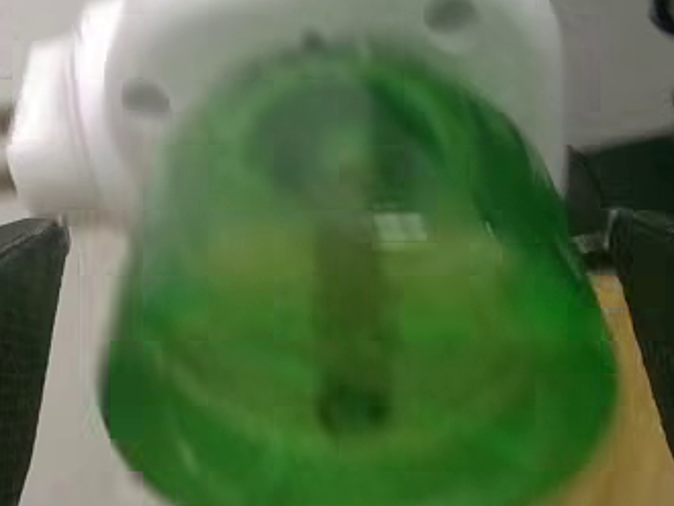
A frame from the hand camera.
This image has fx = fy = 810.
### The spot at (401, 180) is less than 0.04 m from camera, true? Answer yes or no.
no

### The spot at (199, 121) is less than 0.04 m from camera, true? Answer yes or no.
no

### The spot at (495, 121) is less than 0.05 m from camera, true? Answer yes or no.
no

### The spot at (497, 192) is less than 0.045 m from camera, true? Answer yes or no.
no

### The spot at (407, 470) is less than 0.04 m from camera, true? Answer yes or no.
no

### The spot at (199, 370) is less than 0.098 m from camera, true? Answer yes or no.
yes

